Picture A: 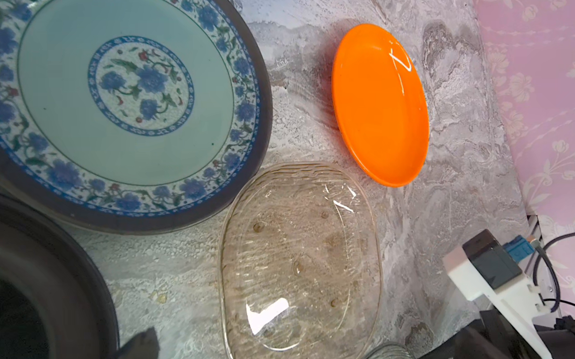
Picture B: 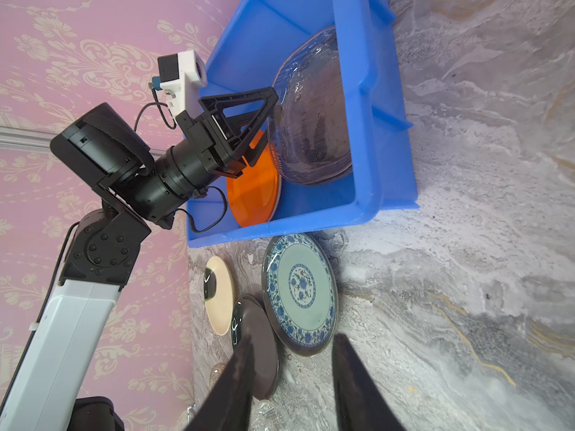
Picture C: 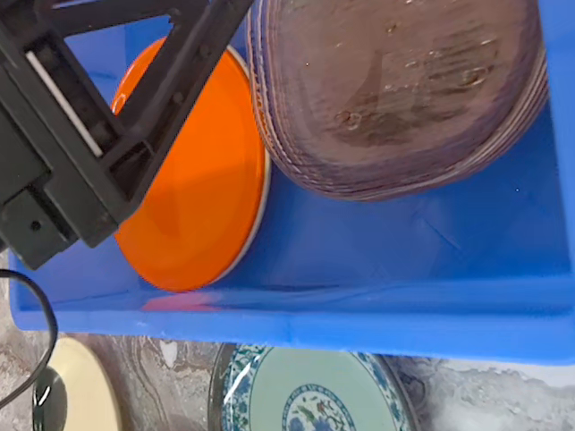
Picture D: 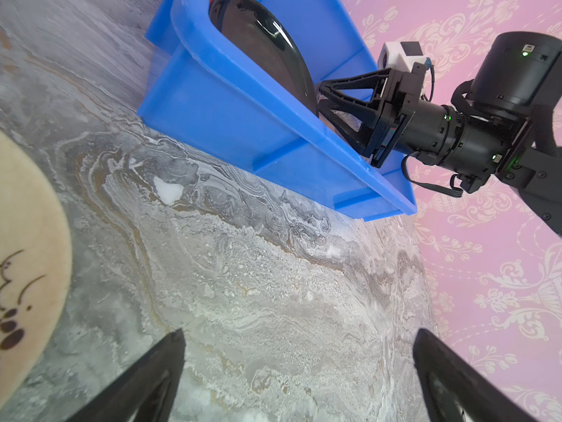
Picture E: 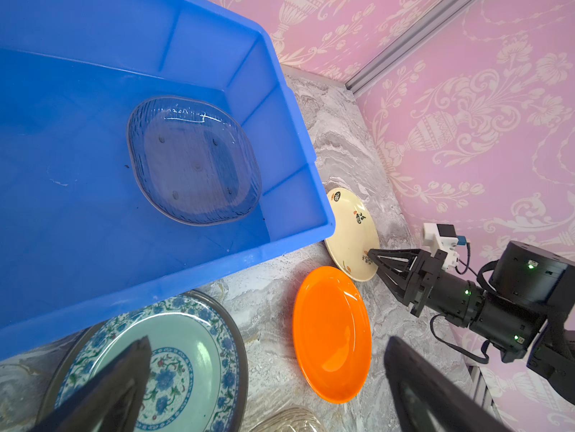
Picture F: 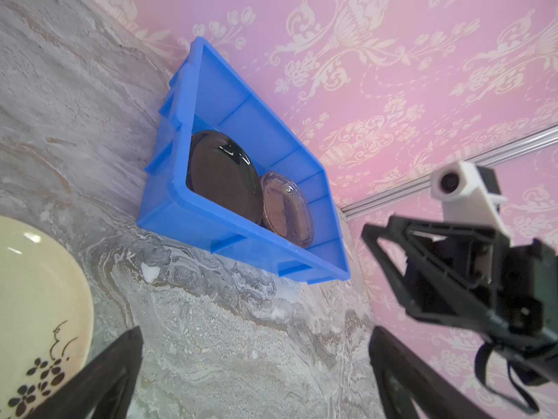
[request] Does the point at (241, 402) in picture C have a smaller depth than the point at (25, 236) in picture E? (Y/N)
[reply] N
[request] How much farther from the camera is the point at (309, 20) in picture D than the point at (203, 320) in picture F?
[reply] 0.048m
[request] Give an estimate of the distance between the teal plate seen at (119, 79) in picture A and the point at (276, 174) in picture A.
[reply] approximately 0.111m
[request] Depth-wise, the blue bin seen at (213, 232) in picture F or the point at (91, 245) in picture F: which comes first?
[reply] the point at (91, 245) in picture F
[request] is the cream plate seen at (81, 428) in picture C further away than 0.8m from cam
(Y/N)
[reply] N
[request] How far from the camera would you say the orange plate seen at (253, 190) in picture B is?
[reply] approximately 0.401m
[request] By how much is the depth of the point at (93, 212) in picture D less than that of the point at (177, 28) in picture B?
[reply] 0.244m
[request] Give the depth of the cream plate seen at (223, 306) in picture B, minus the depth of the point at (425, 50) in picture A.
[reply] 0.132m
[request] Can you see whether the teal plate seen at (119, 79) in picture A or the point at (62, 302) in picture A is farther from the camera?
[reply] the teal plate seen at (119, 79) in picture A
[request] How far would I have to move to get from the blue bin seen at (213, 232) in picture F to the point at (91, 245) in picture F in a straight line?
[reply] approximately 0.114m
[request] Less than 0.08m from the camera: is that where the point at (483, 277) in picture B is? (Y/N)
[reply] N
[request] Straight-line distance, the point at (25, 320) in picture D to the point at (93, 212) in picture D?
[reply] approximately 0.056m
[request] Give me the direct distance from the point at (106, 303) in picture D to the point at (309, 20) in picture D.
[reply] approximately 0.366m
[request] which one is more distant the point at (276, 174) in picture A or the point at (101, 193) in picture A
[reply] the point at (276, 174) in picture A
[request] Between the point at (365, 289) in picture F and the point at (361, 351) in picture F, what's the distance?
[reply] approximately 0.224m
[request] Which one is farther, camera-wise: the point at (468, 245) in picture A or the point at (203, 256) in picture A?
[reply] the point at (468, 245) in picture A
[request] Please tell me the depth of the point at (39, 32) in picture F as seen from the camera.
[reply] approximately 0.220m
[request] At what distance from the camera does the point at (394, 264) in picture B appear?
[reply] approximately 0.231m
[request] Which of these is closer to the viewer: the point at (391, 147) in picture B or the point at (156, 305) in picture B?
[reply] the point at (391, 147) in picture B
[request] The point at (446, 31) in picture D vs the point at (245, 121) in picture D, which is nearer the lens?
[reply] the point at (245, 121) in picture D
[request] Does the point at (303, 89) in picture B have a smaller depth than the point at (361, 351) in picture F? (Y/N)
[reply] Y
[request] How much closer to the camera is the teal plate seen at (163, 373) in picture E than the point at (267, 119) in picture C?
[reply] 0.117m
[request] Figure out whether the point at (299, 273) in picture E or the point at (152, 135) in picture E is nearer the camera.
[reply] the point at (152, 135) in picture E
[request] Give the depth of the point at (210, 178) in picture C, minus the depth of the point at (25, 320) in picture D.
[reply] 0.262m
